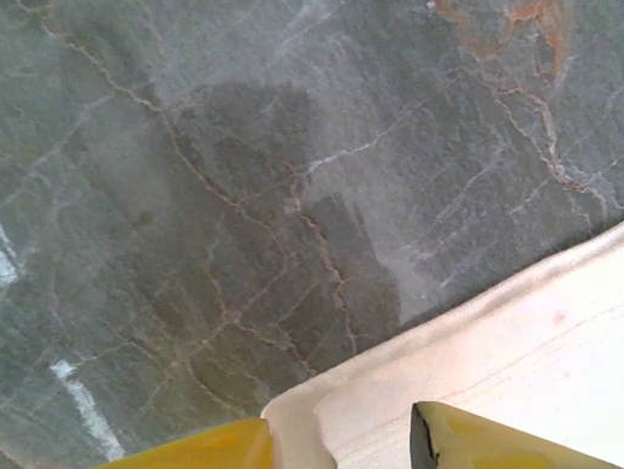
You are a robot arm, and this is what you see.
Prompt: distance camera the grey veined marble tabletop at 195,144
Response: The range from the camera to the grey veined marble tabletop at 195,144 is 9.3 cm.

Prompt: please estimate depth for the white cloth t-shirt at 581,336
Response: The camera sees the white cloth t-shirt at 581,336 at a depth of 11.4 cm.

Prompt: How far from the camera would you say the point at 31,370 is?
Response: The camera sees the point at 31,370 at a depth of 9.5 cm.

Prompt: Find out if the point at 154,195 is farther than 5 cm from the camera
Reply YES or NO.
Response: YES

